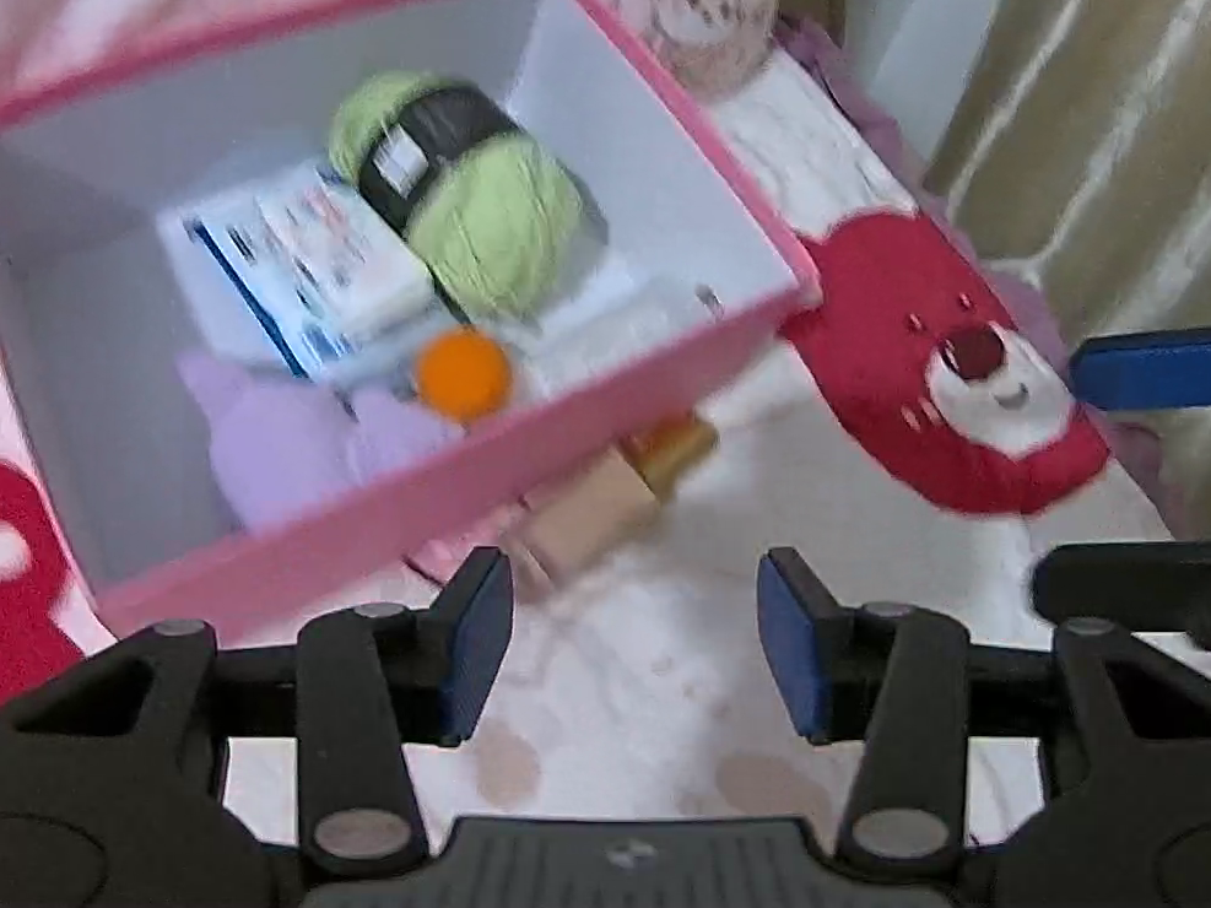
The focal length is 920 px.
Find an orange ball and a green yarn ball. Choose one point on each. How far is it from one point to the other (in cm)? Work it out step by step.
Orange ball: at (466, 368), depth ~ 36.8 cm
Green yarn ball: at (482, 200), depth ~ 37.1 cm
Offset across the image ~ 6.9 cm
Depth offset = 37.1 - 36.8 = 0.3 cm
Total distance = sqrt(offset across the image**2 + depth offset**2) = sqrt(6.9**2 + 0.3**2) = 6.9 cm
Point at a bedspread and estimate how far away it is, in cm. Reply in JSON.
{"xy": [642, 728], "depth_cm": 33.6}
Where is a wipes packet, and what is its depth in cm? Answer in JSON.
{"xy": [304, 268], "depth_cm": 37.2}
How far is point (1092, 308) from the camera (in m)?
0.776
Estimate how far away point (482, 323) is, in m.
0.406
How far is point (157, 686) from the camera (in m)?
0.077
